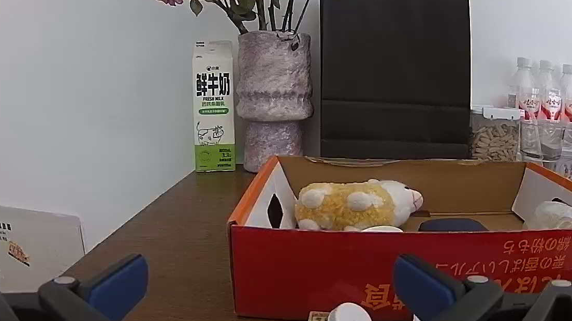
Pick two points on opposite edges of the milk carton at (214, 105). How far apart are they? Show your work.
Physical size: about 7.0 cm
Edges: (193, 106), (233, 105)
Size in pixels = sqrt((233 - 193)^2 + (106 - 105)^2) = 40 px
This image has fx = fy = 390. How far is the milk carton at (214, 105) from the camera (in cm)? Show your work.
Depth = focal length * physical size / size in pixels = 390 * 7.0 / 40 = 68.2 cm
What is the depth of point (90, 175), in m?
0.838
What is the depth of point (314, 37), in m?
0.693
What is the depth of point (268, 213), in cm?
33.2
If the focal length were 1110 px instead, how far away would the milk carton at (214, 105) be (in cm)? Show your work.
Depth = focal length * physical size / size in pixels = 1110 * 7.0 / 40 = 194.2 cm
